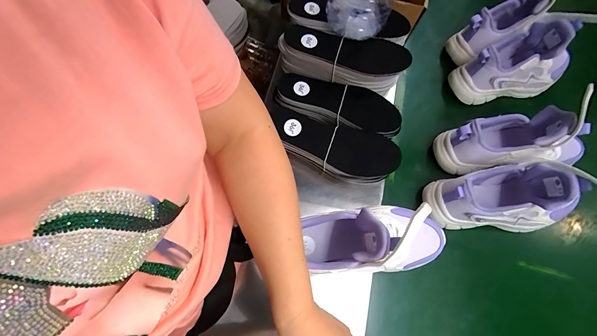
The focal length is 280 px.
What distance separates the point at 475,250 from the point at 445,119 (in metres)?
0.246

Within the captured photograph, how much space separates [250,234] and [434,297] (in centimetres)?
34.3

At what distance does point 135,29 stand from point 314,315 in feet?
0.837

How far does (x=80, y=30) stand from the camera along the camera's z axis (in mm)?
133

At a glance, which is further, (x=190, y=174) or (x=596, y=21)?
(x=596, y=21)

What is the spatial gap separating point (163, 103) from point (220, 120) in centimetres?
8.4

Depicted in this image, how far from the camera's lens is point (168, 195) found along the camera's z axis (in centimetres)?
18.4

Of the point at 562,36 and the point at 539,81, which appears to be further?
the point at 539,81

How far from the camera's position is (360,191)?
0.483 m

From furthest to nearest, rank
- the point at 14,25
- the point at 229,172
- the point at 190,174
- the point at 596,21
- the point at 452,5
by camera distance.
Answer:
the point at 452,5, the point at 596,21, the point at 229,172, the point at 190,174, the point at 14,25

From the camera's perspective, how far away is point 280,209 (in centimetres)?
26.4

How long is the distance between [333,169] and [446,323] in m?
0.299

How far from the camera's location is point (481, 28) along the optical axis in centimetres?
52.2

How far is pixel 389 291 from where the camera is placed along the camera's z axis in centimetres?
44.4

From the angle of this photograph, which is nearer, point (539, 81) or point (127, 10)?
point (127, 10)

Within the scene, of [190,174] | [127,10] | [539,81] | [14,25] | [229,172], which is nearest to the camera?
[14,25]

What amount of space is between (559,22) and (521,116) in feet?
0.577

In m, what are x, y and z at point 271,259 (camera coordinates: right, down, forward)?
(-0.025, 0.084, 0.262)

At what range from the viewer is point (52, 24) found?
12.5 centimetres

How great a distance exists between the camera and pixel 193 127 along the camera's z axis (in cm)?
19.3

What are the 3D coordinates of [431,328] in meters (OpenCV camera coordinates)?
(0.205, 0.246, 0.437)

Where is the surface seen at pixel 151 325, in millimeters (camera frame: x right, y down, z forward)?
(-114, 123, 221)

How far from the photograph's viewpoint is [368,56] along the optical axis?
18.43 inches
